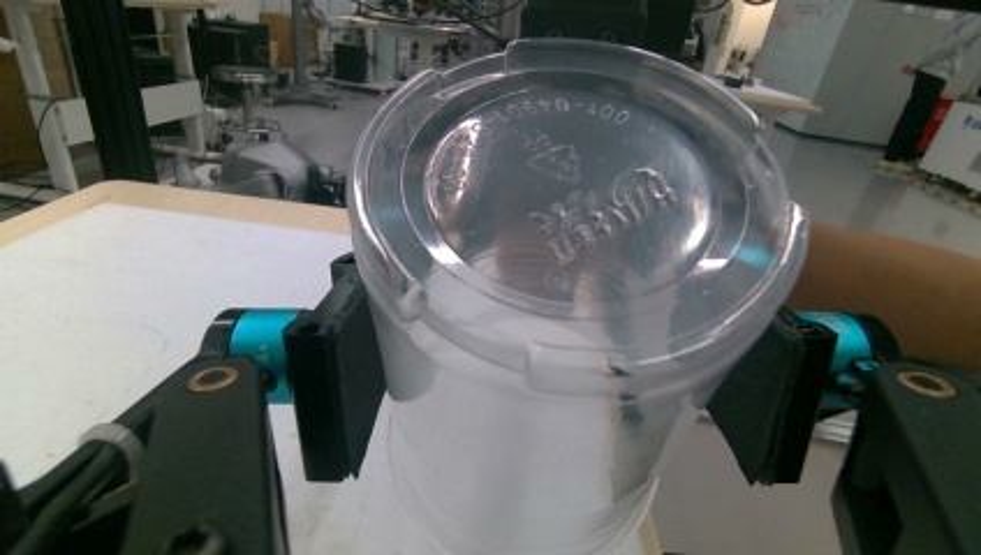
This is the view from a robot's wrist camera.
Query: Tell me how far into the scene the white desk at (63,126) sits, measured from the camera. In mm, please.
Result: 1769
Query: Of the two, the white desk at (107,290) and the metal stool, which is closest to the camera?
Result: white desk
